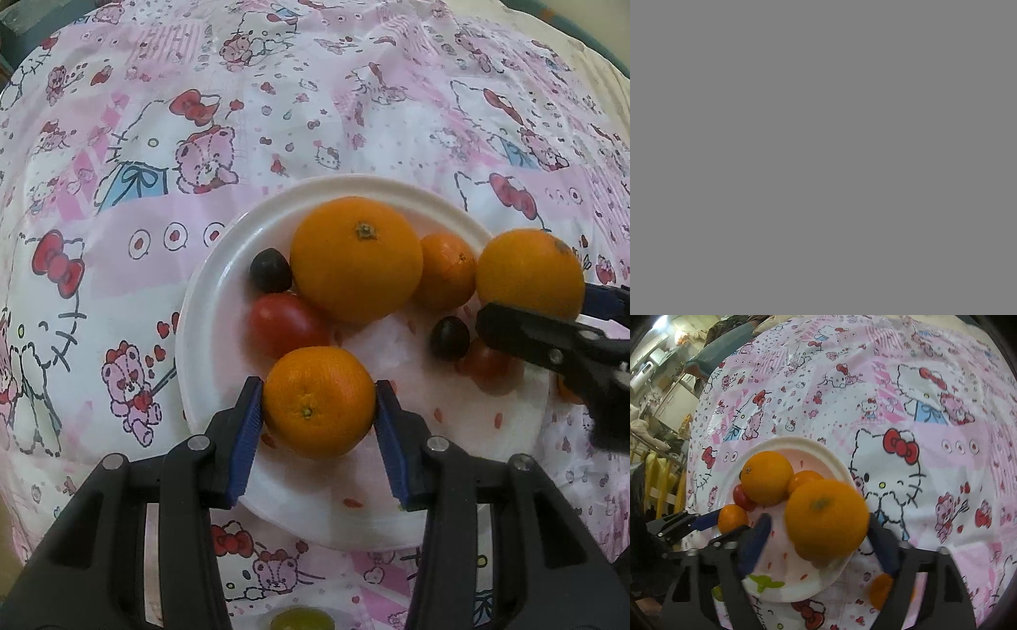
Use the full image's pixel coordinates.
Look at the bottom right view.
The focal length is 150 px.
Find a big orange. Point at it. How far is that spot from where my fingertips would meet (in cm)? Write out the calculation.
Where the fingertips would meet: at (819, 517), depth ~ 12.9 cm
Big orange: at (827, 518), depth ~ 8.5 cm
Forward = object depth - fingertip depth = 8.5 - 12.9 = -4.4 cm
Right of the fingertips ~ 0.4 cm
Down from the fingertips ~ -1.2 cm
Total distance = sqrt(forward**2 + right**2 + down**2) = sqrt((-4.4)**2 + 0.4**2 + (-1.2)**2) = 4.6 cm
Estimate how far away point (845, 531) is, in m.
0.084
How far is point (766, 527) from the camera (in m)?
0.097
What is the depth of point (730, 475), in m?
0.194
